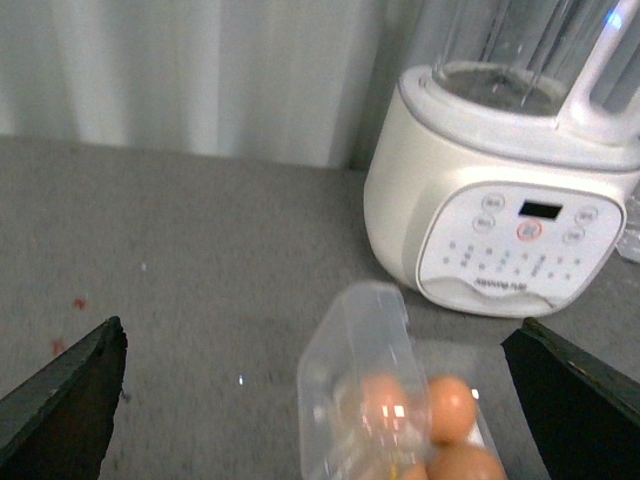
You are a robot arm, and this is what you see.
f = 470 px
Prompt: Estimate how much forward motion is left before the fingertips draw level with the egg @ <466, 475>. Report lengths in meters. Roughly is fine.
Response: About 0.08m.

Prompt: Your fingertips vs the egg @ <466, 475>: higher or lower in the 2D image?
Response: Higher.

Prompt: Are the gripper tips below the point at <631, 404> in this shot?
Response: No.

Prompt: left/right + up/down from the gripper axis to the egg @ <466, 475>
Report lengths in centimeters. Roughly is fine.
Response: 10cm to the right, 18cm down.

